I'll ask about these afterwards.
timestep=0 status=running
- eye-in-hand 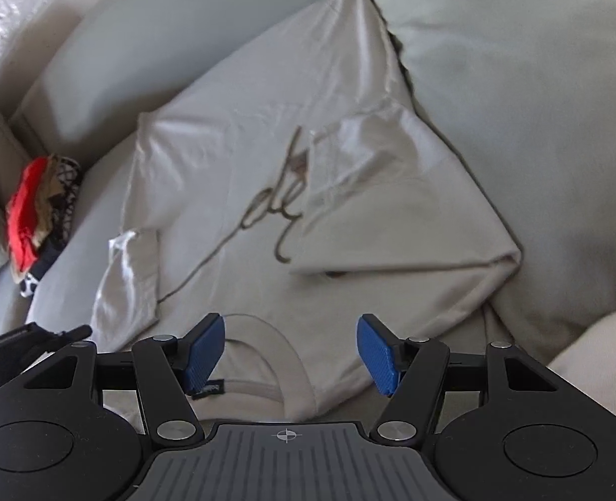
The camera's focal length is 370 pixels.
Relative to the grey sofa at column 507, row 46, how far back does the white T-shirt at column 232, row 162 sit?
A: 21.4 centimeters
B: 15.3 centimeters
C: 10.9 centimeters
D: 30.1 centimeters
A
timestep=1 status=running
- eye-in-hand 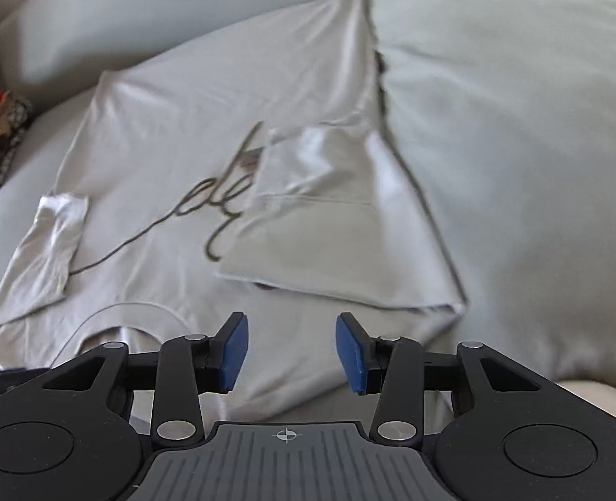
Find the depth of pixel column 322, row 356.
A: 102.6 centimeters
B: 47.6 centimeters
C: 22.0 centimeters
C
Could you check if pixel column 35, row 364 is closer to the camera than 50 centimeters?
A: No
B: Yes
B
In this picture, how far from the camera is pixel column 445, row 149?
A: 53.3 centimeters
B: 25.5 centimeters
B
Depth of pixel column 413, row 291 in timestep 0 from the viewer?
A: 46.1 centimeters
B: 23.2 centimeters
B
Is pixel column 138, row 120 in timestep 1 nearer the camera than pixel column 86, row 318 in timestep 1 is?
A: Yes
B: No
B
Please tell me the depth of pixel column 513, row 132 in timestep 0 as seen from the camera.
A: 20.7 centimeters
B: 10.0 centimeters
A
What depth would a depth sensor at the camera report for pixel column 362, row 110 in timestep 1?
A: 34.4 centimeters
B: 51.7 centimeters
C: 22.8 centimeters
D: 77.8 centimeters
A
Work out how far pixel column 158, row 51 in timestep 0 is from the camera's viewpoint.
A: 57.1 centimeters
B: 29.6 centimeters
A
